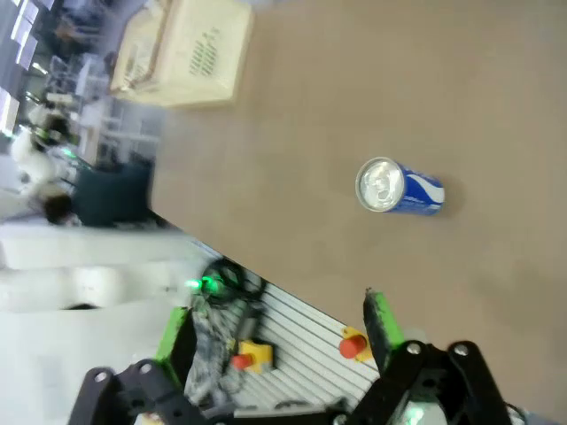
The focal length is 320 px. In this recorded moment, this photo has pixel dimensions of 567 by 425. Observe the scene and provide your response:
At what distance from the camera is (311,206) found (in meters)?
0.519

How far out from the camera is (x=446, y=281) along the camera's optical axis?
36.4 centimetres

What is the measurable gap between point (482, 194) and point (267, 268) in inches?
15.28

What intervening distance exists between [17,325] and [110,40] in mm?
4396

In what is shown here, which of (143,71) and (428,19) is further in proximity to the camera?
(143,71)

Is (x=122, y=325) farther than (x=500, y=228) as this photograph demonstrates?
Yes

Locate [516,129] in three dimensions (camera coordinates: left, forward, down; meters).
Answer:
(-0.276, 0.298, -0.105)

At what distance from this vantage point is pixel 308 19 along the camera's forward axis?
52.8 centimetres

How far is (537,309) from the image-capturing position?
0.278 metres

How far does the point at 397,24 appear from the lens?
403mm

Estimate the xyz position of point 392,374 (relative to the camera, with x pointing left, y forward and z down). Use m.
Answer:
(-0.033, 0.087, 0.049)

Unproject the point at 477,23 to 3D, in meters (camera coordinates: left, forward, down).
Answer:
(-0.260, 0.317, -0.262)

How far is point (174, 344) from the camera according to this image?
0.109 m

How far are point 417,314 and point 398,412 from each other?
13.81 inches

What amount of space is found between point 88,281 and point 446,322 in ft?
2.416

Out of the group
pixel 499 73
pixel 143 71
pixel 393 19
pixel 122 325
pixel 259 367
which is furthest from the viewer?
pixel 122 325

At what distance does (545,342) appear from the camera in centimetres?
26.5

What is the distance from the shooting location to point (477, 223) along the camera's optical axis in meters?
0.338

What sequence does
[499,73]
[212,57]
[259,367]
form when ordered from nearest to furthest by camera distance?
[499,73], [212,57], [259,367]

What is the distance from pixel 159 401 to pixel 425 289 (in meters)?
0.377

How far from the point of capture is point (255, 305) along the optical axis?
30.76 inches

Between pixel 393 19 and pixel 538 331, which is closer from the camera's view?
pixel 538 331

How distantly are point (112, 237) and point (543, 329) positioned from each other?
70.42 inches
